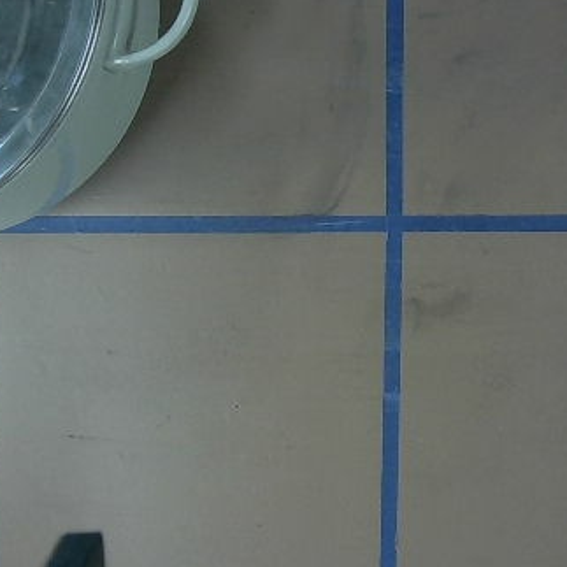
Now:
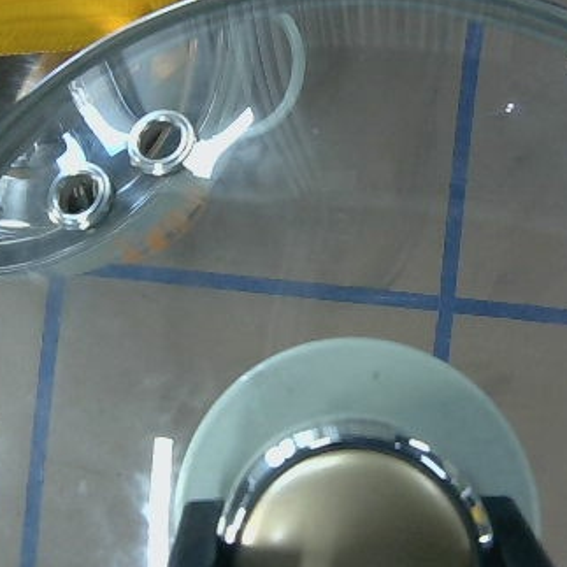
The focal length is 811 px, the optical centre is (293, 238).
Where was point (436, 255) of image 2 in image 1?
[377, 172]
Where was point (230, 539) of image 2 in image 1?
moved
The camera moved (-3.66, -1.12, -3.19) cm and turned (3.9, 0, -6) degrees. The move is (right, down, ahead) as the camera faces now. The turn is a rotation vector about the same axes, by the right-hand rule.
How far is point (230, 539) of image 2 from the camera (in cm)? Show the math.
Same point in image 1: it moved, so can't triangulate
Estimated depth: about 13.7 cm
